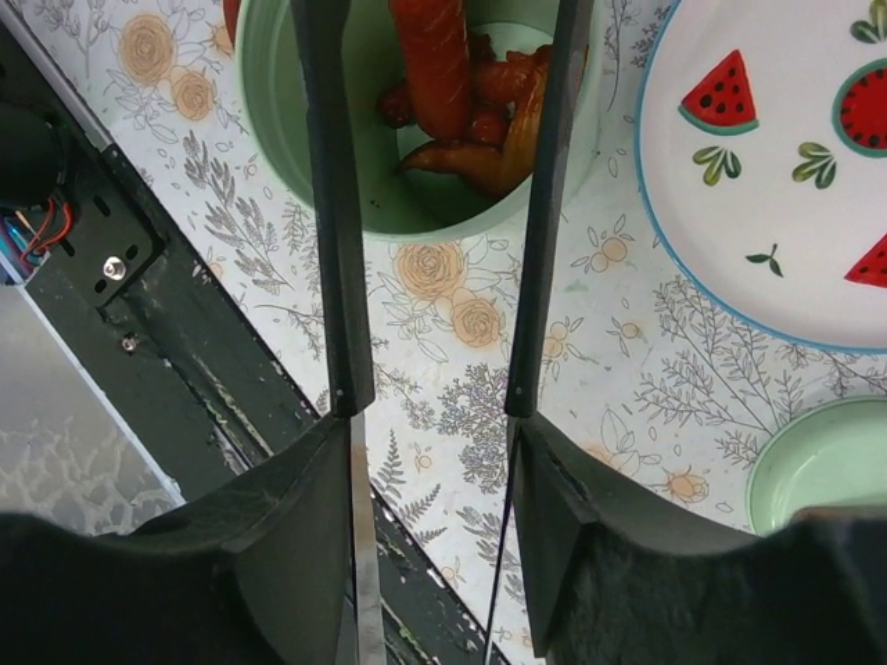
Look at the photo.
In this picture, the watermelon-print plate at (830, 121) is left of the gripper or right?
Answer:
Looks like right.
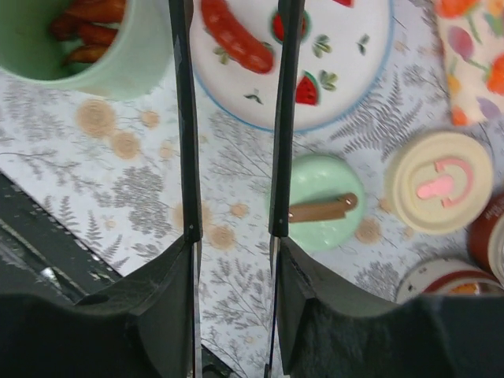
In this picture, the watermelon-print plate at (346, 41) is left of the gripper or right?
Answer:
Looks like right.
